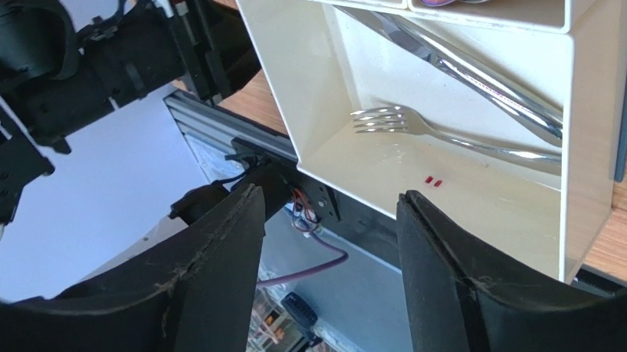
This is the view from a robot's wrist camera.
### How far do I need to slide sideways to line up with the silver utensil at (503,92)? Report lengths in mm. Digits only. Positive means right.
109

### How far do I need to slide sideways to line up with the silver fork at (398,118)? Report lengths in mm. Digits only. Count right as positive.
57

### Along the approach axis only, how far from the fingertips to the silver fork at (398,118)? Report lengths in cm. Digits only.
18.3

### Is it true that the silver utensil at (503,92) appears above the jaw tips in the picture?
yes

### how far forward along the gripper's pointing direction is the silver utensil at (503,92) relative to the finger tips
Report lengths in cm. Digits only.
13.2

